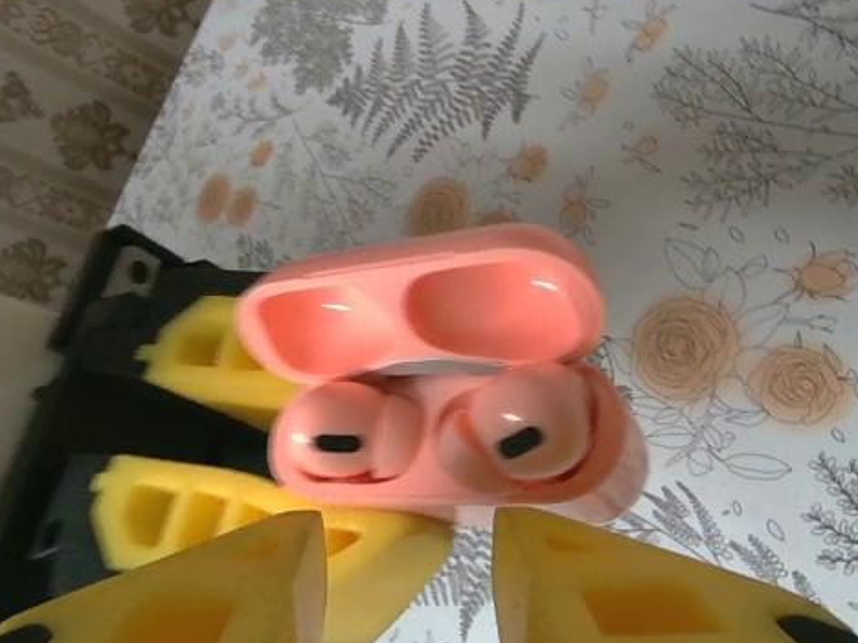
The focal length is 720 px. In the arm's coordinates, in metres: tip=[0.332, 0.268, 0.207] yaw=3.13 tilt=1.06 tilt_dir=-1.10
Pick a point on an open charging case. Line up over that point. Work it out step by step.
Open charging case: at (432, 296)
Where the gripper would land: (791, 574)
Gap right in the image ≈ 0.004 m
Gap up in the image ≈ 0.034 m
Image right, in the arm's axes = (cos(yaw), sin(yaw)) = (cos(3.13), sin(3.13)) = (-1.000, 0.012)
Image up, in the arm's axes = (-sin(yaw), cos(yaw)) = (-0.012, -1.000)
Move = gap right × image right + gap up × image up = 0.004 × (-1.000, 0.012) + 0.034 × (-0.012, -1.000) = (-0.004, -0.034) m
New position = tip + move = (0.332, 0.268) + (-0.004, -0.034) = (0.328, 0.234) m
Distance to move = √((-0.004)² + (-0.034)²) = 0.034 m
Already lined up (within 0.02 m)? 0.034 ≥ 0.02, so no
